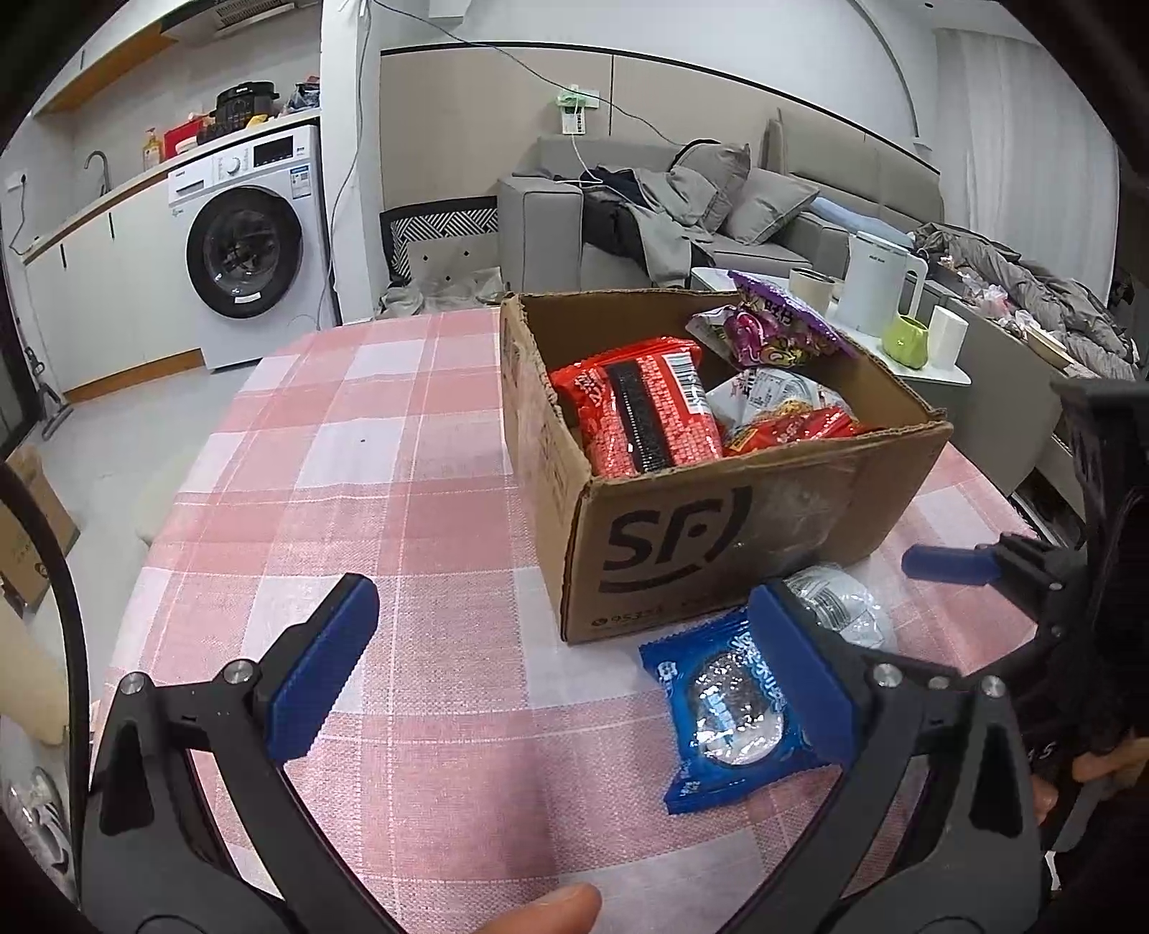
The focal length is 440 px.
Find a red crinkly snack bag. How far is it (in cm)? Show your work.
Pixel: (640, 400)
Opposite edges: (579, 422), (704, 394)
Apparent size = √((704 − 579)² + (422 − 394)²) = 128 px
Real size ≈ 5.7 cm
Distance = focal length × real size ÷ apparent size = 440 × 5.7 ÷ 128 = 19.6 cm
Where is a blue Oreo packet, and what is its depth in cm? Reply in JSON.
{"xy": [736, 728], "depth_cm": 15.2}
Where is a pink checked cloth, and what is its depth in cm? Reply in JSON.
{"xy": [488, 764], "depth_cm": 17.1}
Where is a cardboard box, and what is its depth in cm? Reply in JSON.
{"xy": [636, 552], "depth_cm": 17.8}
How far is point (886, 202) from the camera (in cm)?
264.5
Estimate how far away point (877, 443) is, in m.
0.17
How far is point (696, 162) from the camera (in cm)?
202.7
